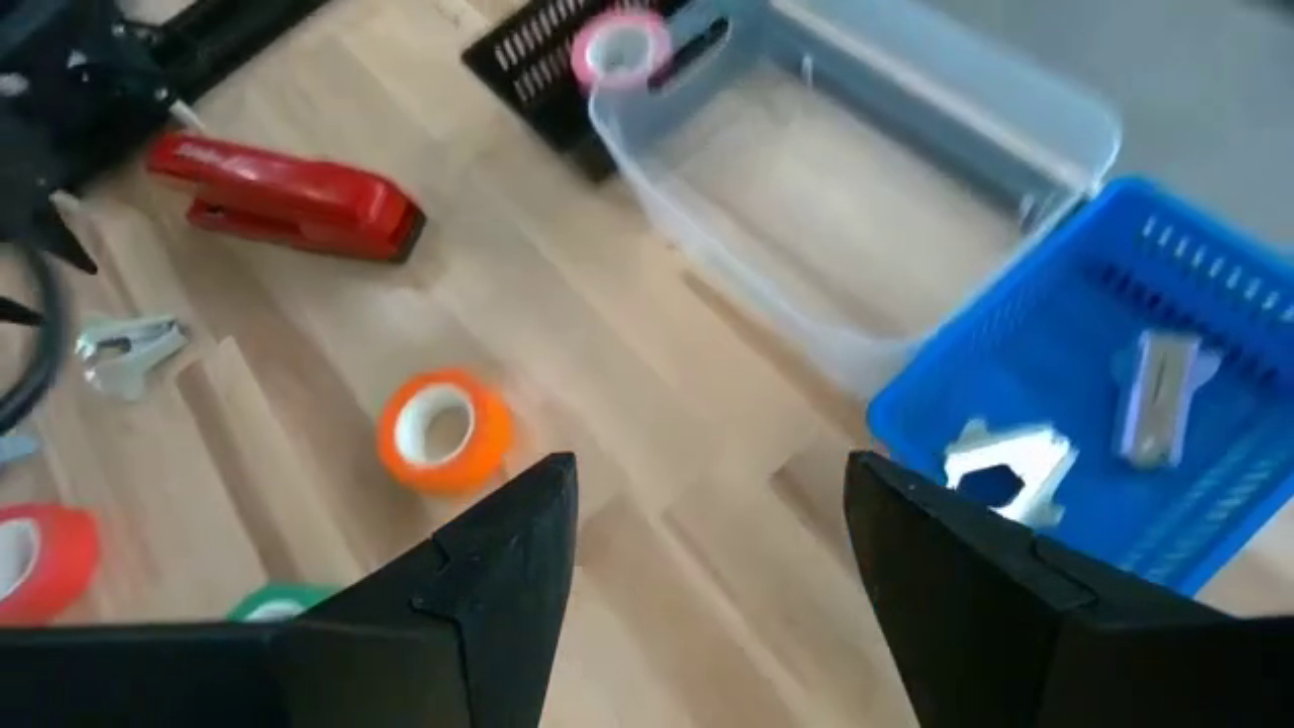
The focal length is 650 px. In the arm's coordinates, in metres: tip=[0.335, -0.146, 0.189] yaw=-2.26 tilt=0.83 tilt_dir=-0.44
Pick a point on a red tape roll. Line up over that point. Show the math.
Red tape roll: pixel (47, 532)
Where the gripper would land: (799, 595)
Offset right in the image ≈ -0.398 m
Offset up in the image ≈ 0.033 m
Image right, in the arm's axes = (cos(yaw), sin(yaw)) = (cos(-2.26), sin(-2.26)) = (-0.636, -0.772)
Image up, in the arm's axes = (-sin(yaw), cos(yaw)) = (0.772, -0.636)
Move = offset right × image right + offset up × image up = -0.398 × (-0.636, -0.772) + 0.033 × (0.772, -0.636) = (0.279, 0.286) m
Target = tip + move = (0.335, -0.146) + (0.279, 0.286) = (0.614, 0.140) m
Distance to move = √(0.279² + 0.286²) = 0.400 m
Lined up before the move (within 0.02 m)? 0.400 ≥ 0.02, so no
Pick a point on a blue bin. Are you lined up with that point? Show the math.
Blue bin: pixel (1143, 265)
Where the gripper would land: (799, 595)
Offset right in the image ≈ 0.158 m
Offset up in the image ≈ 0.129 m
Image right, in the arm's axes = (cos(yaw), sin(yaw)) = (cos(-2.26), sin(-2.26)) = (-0.636, -0.772)
Image up, in the arm's axes = (-sin(yaw), cos(yaw)) = (0.772, -0.636)
Move = offset right × image right + offset up × image up = 0.158 × (-0.636, -0.772) + 0.129 × (0.772, -0.636) = (-0.001, -0.204) m
Target = tip + move = (0.335, -0.146) + (-0.001, -0.204) = (0.334, -0.350) m
Distance to move = √((-0.001)² + (-0.204)²) = 0.204 m
Lined up (within 0.02 m)? 0.204 ≥ 0.02, so no
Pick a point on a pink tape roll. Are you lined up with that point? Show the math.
Pink tape roll: pixel (621, 41)
Where the gripper would land: (799, 595)
Offset right in the image ≈ -0.079 m
Offset up in the image ≈ 0.320 m
Image right, in the arm's axes = (cos(yaw), sin(yaw)) = (cos(-2.26), sin(-2.26)) = (-0.636, -0.772)
Image up, in the arm's axes = (-sin(yaw), cos(yaw)) = (0.772, -0.636)
Move = offset right × image right + offset up × image up = -0.079 × (-0.636, -0.772) + 0.320 × (0.772, -0.636) = (0.297, -0.143) m
Target = tip + move = (0.335, -0.146) + (0.297, -0.143) = (0.632, -0.289) m
Distance to move = √(0.297² + (-0.143)²) = 0.330 m
Lined up (within 0.02 m)? 0.330 ≥ 0.02, so no
